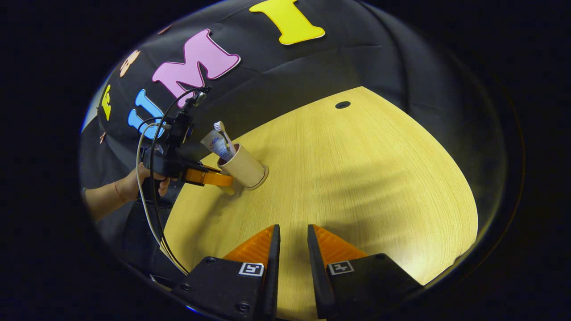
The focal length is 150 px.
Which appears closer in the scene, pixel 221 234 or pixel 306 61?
pixel 221 234

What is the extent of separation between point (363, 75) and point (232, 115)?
0.589 metres

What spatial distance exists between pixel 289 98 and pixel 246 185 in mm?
414

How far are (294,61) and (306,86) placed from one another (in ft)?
0.413

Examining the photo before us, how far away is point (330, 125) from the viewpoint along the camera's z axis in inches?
14.44

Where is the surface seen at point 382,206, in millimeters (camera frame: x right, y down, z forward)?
(142, 70, 166)

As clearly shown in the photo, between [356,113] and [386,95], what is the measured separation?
1.035 feet

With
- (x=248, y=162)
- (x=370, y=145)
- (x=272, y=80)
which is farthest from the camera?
(x=272, y=80)

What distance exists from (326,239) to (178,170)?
276 mm

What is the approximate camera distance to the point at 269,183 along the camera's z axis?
0.337 m

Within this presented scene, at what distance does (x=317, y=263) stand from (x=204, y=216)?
0.434 meters

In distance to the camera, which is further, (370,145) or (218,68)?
(218,68)

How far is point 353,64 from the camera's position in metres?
0.371

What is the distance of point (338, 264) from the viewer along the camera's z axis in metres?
0.065

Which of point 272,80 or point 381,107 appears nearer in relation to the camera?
point 381,107

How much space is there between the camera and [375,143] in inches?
9.74

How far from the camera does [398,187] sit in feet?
0.553

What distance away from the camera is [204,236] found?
317mm

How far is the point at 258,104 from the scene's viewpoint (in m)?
0.534

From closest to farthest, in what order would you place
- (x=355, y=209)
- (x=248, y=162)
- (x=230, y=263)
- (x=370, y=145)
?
(x=230, y=263) → (x=355, y=209) → (x=370, y=145) → (x=248, y=162)

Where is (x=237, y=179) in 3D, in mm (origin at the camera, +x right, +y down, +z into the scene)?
(-119, 44, 335)

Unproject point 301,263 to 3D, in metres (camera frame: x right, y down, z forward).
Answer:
(0.024, 0.172, 0.167)

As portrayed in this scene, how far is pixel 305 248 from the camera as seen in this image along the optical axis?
0.604 ft
